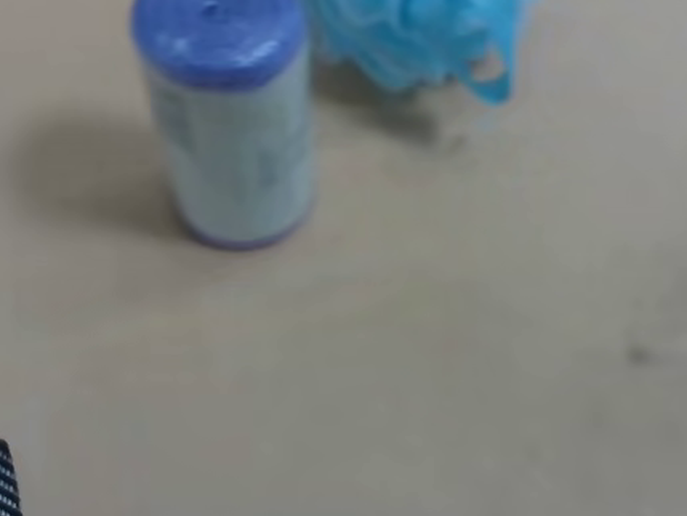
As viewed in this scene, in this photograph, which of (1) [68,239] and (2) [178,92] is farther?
(1) [68,239]

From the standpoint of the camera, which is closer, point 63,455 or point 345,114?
point 63,455

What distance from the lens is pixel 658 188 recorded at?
45.7 centimetres

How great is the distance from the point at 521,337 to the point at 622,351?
4.2cm

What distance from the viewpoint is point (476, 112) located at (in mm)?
483

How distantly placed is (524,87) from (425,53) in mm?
78

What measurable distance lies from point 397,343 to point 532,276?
0.227ft

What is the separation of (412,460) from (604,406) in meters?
0.082

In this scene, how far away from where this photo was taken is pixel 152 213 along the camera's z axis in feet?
1.465

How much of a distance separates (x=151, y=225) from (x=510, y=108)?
184 mm

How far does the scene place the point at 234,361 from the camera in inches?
15.95

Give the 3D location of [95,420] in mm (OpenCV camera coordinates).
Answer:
(-98, 65, 390)

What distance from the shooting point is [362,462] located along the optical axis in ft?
1.249

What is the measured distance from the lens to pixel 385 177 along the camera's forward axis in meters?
0.460

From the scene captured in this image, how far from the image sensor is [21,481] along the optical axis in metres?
0.376

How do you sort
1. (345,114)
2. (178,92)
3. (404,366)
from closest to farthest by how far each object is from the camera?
(178,92) < (404,366) < (345,114)

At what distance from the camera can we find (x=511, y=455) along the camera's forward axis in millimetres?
383

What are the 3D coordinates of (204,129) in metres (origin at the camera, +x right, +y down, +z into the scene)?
(-0.052, -0.048, 0.365)

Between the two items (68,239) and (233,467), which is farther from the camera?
(68,239)

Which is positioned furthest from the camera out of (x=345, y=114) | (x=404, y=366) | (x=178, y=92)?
(x=345, y=114)

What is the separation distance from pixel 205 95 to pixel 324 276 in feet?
0.364

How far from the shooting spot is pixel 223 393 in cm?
39.7

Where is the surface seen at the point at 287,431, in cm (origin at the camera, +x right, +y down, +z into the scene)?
(-2.2, 6.9, 38.8)
